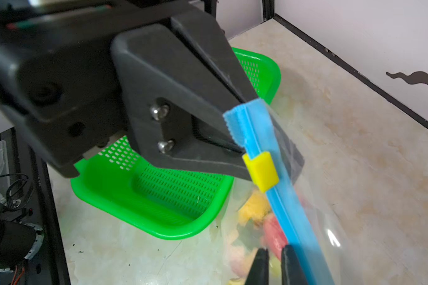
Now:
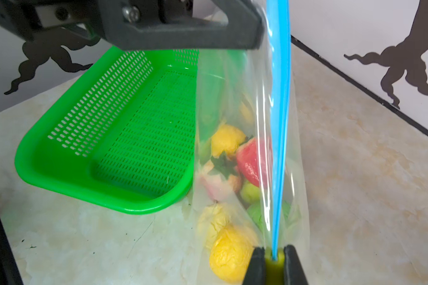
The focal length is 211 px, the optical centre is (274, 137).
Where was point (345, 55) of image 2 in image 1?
[387, 72]
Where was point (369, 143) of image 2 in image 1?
[412, 175]
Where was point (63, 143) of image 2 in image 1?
[110, 158]
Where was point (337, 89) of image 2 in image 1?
[376, 110]
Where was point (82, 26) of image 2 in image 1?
moved
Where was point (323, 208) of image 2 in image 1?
[355, 246]
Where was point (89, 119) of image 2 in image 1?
hidden
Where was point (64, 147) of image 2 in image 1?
[111, 162]
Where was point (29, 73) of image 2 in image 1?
hidden
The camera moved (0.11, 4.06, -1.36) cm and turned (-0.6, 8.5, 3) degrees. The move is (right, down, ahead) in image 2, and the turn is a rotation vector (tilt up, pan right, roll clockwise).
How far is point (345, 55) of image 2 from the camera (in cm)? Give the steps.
Match in image 1: (387, 72)
Lens distortion: small, but non-square pixels can throw off triangulation
Depth ≈ 58.1 cm
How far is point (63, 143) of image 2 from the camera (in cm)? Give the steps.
Match in image 1: (110, 158)
Lens distortion: small
With the camera's turn undone = (110, 158) rotated by (0.6, -8.5, -3) degrees = (55, 169)
Shift in y = 169 - 143 = 26 px
Pixels from centre = 169 - 137 = 32 px
Depth = (focal length * move down - pixels from centre * move ahead) / shift = (211 * 4.06 - 32 * (-1.36)) / 26 = (856.66 - (-43.52)) / 26 = 900.18 / 26 = 34.6 cm
